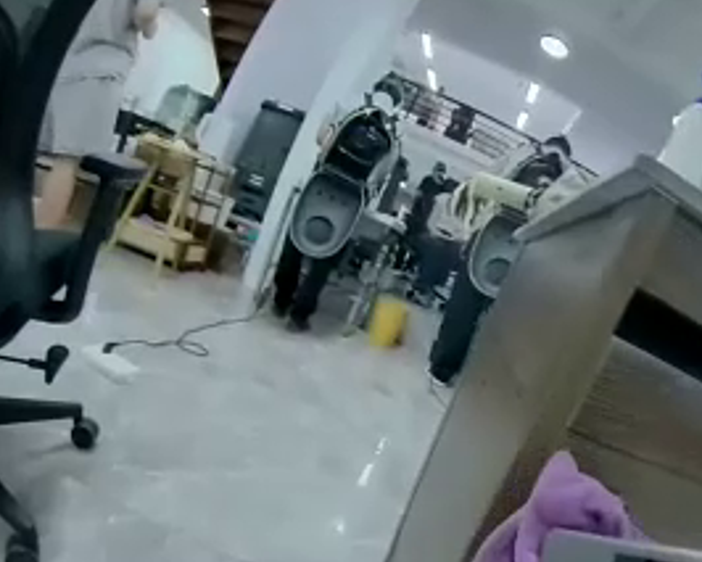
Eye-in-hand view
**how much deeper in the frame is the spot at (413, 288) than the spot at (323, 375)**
1.44m

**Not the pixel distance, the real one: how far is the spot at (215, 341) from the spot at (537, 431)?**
1.77m

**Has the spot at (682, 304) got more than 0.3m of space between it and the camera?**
No

